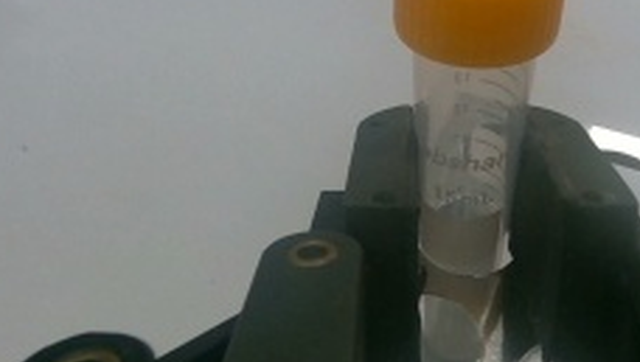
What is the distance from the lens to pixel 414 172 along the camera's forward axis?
0.083 meters

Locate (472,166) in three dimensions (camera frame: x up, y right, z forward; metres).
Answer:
(0.002, 0.021, 0.080)

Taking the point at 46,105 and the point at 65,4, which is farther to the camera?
the point at 65,4

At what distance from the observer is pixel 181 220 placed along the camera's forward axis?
212 millimetres

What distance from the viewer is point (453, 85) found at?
0.070 m

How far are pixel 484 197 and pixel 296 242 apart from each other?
0.027 metres

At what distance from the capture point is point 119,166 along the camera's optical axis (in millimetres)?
231

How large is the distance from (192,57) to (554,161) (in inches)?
8.56

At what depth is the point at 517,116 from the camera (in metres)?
0.076

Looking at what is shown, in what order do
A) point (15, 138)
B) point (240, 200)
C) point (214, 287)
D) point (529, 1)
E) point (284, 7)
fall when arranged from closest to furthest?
point (529, 1) → point (214, 287) → point (240, 200) → point (15, 138) → point (284, 7)

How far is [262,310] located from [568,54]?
23.4 cm

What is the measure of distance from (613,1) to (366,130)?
0.249m

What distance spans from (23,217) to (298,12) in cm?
14.6

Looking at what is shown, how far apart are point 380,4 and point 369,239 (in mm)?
237

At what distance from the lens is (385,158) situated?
0.087 metres

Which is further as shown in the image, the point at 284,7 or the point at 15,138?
the point at 284,7

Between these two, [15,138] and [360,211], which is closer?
[360,211]

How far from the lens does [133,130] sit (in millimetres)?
244

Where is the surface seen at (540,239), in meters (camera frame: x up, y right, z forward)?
(-0.008, 0.030, 0.079)

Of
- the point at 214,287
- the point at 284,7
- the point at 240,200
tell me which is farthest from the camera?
the point at 284,7

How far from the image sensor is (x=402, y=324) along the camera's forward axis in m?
0.081

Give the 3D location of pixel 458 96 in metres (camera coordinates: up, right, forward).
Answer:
(0.010, 0.017, 0.072)

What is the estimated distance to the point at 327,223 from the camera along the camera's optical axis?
0.086m
